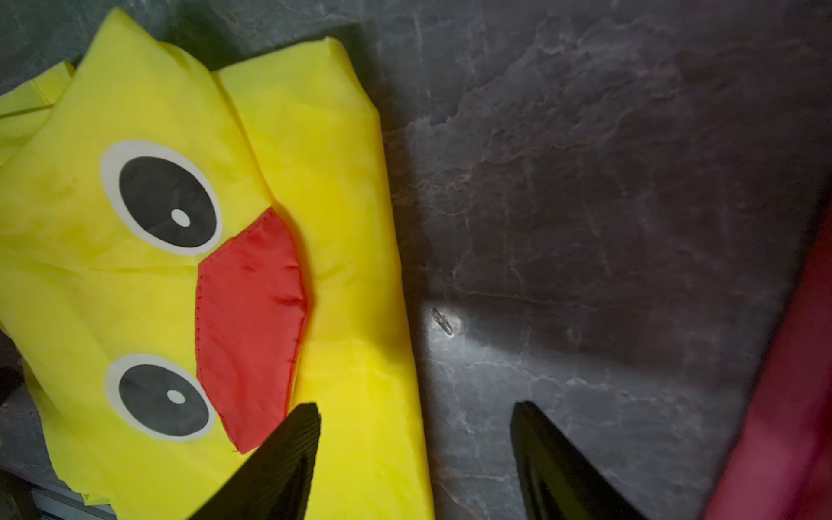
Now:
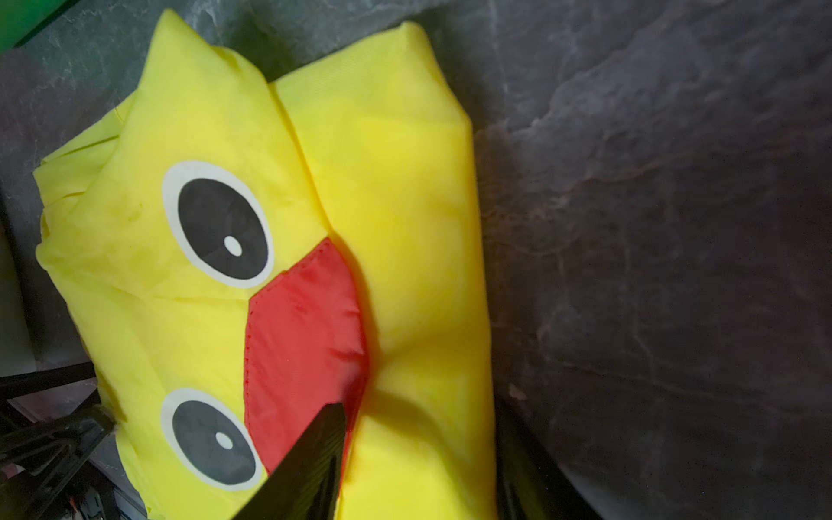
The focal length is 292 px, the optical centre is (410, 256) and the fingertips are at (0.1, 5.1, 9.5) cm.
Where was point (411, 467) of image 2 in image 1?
[348, 381]
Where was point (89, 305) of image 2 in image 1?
[11, 283]
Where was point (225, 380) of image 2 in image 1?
[175, 340]
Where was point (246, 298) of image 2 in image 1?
[195, 264]
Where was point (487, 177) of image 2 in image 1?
[416, 157]
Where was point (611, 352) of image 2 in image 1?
[498, 280]
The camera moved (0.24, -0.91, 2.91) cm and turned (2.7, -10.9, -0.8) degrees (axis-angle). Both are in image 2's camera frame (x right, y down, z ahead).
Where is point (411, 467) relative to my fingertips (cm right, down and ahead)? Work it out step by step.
In image 1: (348, 381)
Lens distortion: small
With the camera's turn undone = (348, 381) rotated by (-2.7, 10.9, 0.8) degrees = (402, 394)
Shift in y = 394 - 467 = -73 px
Pixels from centre = 394 - 256 = 138 px
Depth = (focal length * move down - pixels from centre * move ahead) / shift = (292 * (-0.91) - 138 * 2.91) / (-73) = (-265.72 - 401.58) / (-73) = -667.3 / (-73) = 9.1 cm
Right of the camera ~ 0.0 cm
Down from the camera ~ 6.2 cm
Offset = (right, down, depth) - fingertips = (0.0, 6.2, 9.1) - (0.1, 5.1, 9.5) = (-0.1, 1.1, -0.4) cm
If I closed now, would that point be between the fingertips? yes
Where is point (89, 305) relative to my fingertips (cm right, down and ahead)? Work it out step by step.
In image 1: (11, 283)
Lens distortion: small
With the camera's turn undone = (11, 283) rotated by (-2.7, 10.9, 0.8) degrees = (137, 286)
Shift in x = 137 - 89 = 48 px
Pixels from centre = 137 - 410 = -273 px
Depth = (focal length * move right - pixels from centre * move ahead) / shift = (292 * 0.24 - (-273) * 2.91) / 48 = (70.08 - (-794.43)) / 48 = 864.51 / 48 = 18.0 cm
Right of the camera ~ -19.9 cm
Down from the camera ~ 2.8 cm
Offset = (right, down, depth) - fingertips = (-19.9, 2.8, 18.0) - (0.1, 5.1, 9.5) = (-20.0, -2.3, 8.5) cm
If I closed now, would that point be between the fingertips? no
